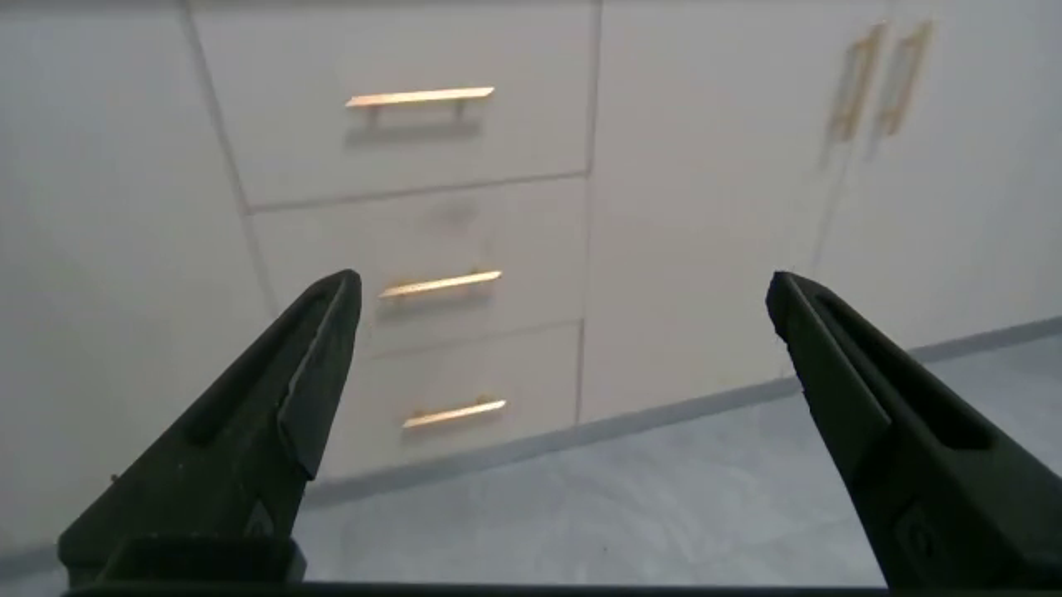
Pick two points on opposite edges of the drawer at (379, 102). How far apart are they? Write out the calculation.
Actual span ≈ 38.4 cm
Endpoints: (219, 102), (588, 102)
Span in the image = 588 − 219 = 369 px
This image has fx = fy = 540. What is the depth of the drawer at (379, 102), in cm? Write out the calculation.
Distance from the camera = focal length × actual span / span in the image = 540 × 38.4 / 369 = 56.2 cm
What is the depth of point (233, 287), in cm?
61.9
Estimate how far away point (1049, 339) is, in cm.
125.9
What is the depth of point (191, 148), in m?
0.53
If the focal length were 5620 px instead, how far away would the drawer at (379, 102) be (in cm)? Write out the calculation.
Distance from the camera = focal length × actual span / span in the image = 5620 × 38.4 / 369 = 584.8 cm
